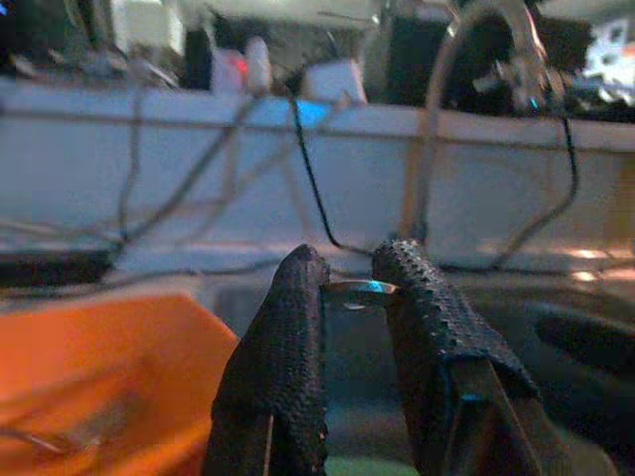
(1) Camera distance of the spoon seen at (x=359, y=289) (inches)? No need to be exact.
Solution: 3 inches
(2) Work out how far point (x=1, y=239) is from the spoon seen at (x=359, y=289). [inches] No need to be exact.
Solution: 23 inches
(3) I'd like the distance from the camera to point (x=150, y=402). [inches] No need to be exact.
Solution: 11 inches
(4) Tell me: point (x=446, y=378) or point (x=398, y=123), which is nearer the camera?
Solution: point (x=446, y=378)
(5) Which object, point (x=28, y=422) or point (x=1, y=239), has more distance to the camera?
Solution: point (x=1, y=239)
(6) Less than 30 inches from the camera: is that where point (x=327, y=68) is? (yes/no)
Solution: yes
(7) Camera distance of point (x=388, y=159) (inches)? No need to be exact.
Solution: 21 inches
(8) How far from point (x=398, y=123) is point (x=28, y=422) (inches)? No need to be exact.
Solution: 18 inches
